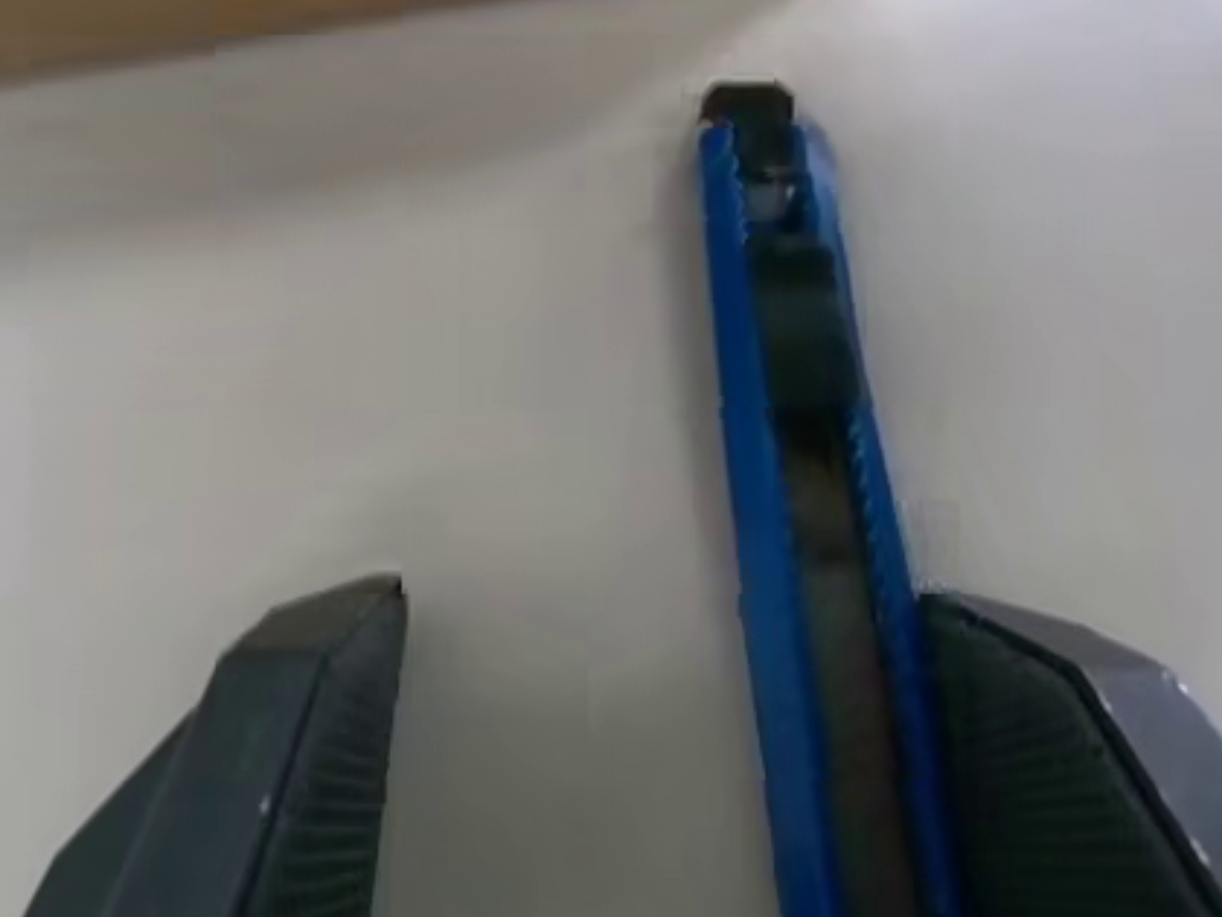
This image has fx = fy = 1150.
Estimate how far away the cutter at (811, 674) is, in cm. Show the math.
Physical size ≈ 1.5 cm
Endpoints: (750, 686), (925, 654)
Size in pixels = √((925 - 750)² + (686 - 654)²) = 178 px
Distance = focal length × physical size / size in pixels = 1150 × 1.5 / 178 = 9.7 cm
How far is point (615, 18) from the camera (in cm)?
13.7
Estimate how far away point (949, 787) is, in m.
0.09
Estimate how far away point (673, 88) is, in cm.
13.2
